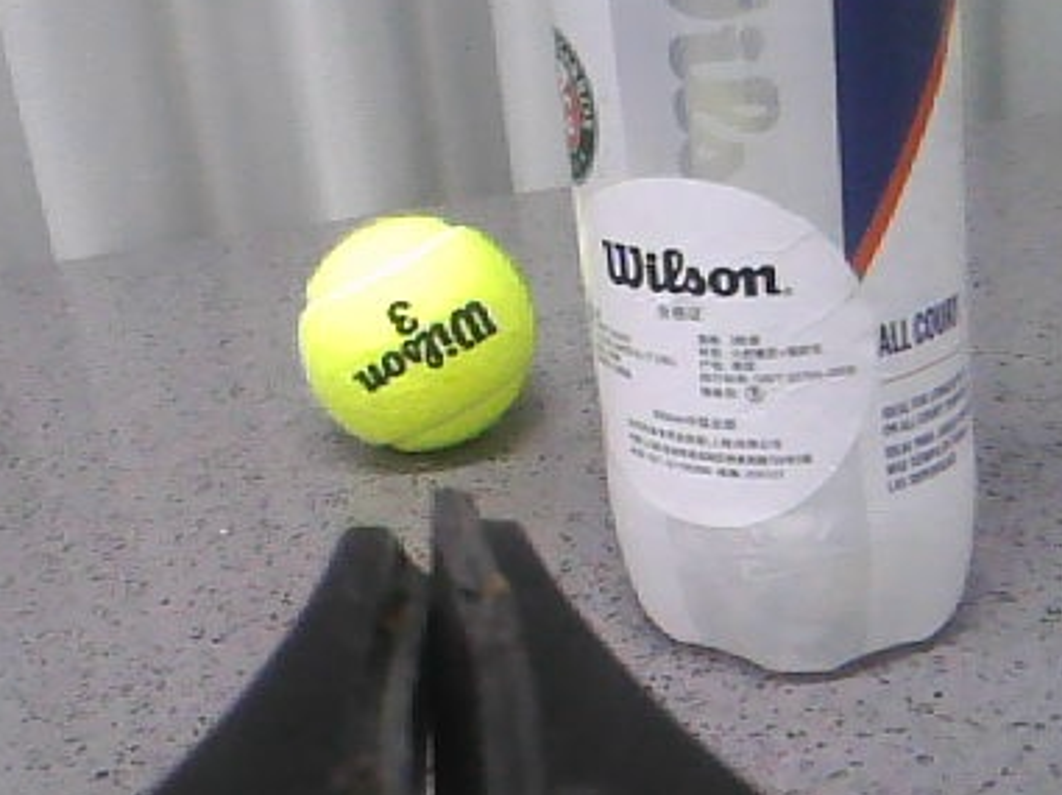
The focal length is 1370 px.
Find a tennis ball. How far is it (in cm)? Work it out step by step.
Pixel: (416, 330)
Edge pixels: (305, 307), (531, 359)
Size in pixels = √((531 − 305)² + (359 − 307)²) = 232 px
Physical size ≈ 6.5 cm
Depth = focal length × physical size ÷ size in pixels = 1370 × 6.5 ÷ 232 = 38.4 cm
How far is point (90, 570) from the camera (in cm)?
36.2
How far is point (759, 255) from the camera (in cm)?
24.2
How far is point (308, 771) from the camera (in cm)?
7.6
